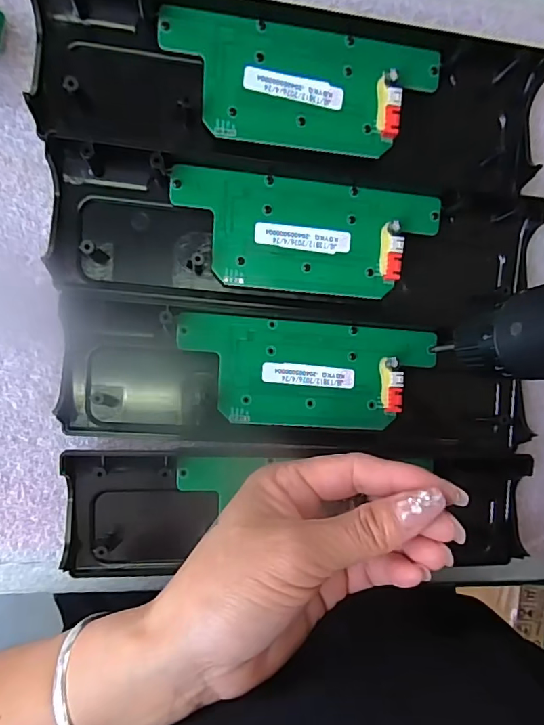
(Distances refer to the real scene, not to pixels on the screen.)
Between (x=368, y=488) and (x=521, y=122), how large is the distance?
218mm

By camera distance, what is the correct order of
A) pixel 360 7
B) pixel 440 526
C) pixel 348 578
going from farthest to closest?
pixel 360 7
pixel 348 578
pixel 440 526

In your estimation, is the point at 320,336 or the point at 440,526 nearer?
the point at 440,526

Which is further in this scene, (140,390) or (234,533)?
(140,390)

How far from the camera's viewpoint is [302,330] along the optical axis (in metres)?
0.253

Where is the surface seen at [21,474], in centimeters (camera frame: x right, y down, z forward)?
(-12.6, 5.7, 23.3)

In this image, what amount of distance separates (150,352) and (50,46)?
144 mm

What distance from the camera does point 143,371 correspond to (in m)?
0.242

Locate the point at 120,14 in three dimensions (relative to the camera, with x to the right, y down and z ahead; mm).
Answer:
(-70, -159, 243)

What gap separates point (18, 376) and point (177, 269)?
0.316 feet

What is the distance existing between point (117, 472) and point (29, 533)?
0.177 ft

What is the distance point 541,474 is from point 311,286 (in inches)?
7.17

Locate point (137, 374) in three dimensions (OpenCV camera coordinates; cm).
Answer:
(-6.8, 0.8, 24.2)

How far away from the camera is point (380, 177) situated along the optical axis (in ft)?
0.842

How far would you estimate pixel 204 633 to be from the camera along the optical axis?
0.155 meters

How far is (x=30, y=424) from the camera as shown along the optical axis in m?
0.235

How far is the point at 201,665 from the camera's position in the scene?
0.516 ft

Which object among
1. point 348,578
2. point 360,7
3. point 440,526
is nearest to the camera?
point 440,526

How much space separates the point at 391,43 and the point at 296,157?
0.238ft

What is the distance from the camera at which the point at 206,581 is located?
0.530ft

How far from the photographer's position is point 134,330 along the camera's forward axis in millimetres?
238

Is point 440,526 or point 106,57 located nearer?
point 440,526

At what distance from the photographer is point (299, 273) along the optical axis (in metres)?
0.251
